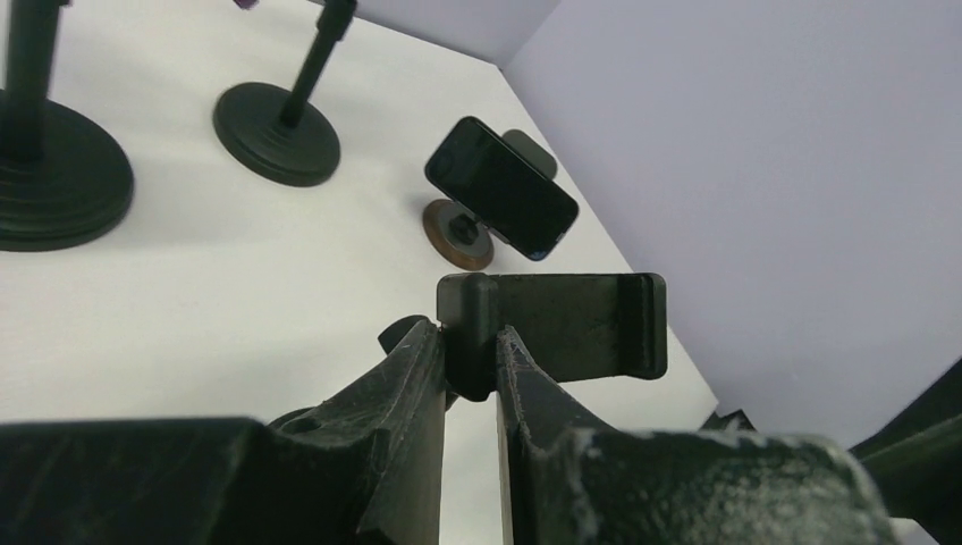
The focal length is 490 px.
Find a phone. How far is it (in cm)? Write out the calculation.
Location: (475, 169)
Edges: (443, 142), (562, 237)
Span in the image = √((562 − 443)² + (237 − 142)²) = 152 px
Real span ≈ 14.8 cm
Distance from the camera = focal length × real span / span in the image = 490 × 14.8 / 152 = 47.7 cm
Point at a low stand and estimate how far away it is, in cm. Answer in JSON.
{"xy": [458, 235], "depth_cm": 52.8}
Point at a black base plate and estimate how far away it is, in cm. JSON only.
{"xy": [65, 193], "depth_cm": 29.0}
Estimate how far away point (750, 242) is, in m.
0.722
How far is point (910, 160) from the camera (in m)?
0.600
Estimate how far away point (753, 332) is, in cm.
73.4
